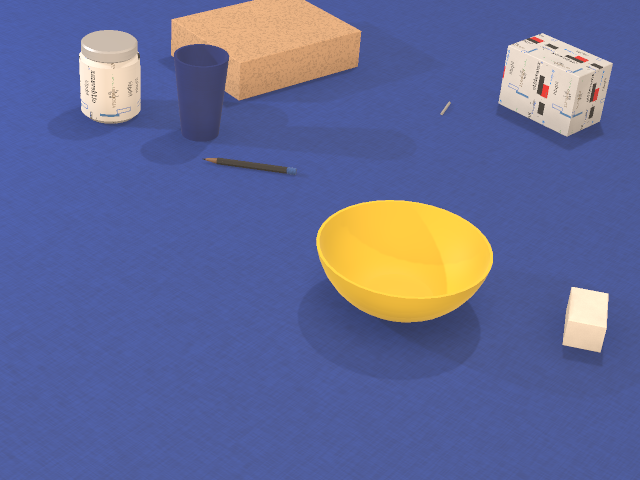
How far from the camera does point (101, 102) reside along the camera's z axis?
4.779 feet

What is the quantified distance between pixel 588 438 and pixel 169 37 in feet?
3.006

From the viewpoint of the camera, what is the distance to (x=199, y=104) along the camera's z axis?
142.4 cm

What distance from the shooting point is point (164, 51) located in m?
1.666

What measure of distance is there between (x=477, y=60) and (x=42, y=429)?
0.935 m

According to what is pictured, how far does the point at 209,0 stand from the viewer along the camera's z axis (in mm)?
1831

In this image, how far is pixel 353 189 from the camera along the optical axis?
54.64 inches

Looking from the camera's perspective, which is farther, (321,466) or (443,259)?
(443,259)

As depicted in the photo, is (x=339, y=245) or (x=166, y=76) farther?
(x=166, y=76)

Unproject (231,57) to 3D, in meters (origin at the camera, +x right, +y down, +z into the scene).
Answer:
(-0.114, -0.234, 1.539)

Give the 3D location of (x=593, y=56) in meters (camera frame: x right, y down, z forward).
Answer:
(0.353, -0.237, 1.546)

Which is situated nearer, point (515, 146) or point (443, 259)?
point (443, 259)

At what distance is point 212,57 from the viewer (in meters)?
1.449

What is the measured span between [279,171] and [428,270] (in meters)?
0.253

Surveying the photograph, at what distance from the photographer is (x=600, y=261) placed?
1.297 metres

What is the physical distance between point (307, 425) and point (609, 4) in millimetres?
1148

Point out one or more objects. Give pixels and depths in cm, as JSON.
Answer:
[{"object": "jar", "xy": [110, 76], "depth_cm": 143.8}, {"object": "box", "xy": [554, 84], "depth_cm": 152.2}]

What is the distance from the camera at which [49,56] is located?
1626mm
